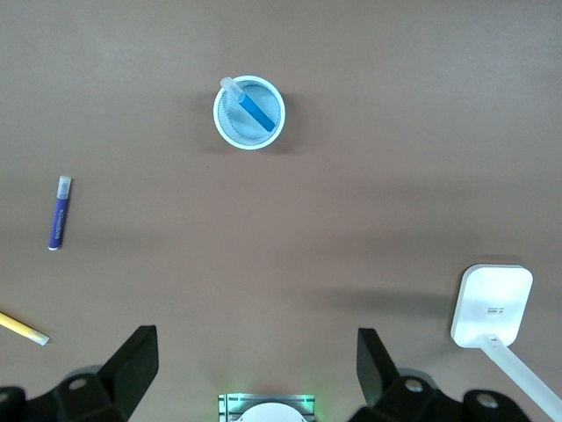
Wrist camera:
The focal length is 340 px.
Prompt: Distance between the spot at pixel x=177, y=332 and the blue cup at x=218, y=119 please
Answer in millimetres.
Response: approx. 412 mm

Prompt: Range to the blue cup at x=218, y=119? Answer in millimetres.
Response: approx. 432 mm

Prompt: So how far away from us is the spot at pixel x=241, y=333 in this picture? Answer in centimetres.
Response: approx. 63.2 cm

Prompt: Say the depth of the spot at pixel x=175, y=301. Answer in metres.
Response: approx. 0.611 m

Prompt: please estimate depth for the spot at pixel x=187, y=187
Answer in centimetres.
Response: approx. 55.0 cm

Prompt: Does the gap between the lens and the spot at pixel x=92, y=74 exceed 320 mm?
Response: yes

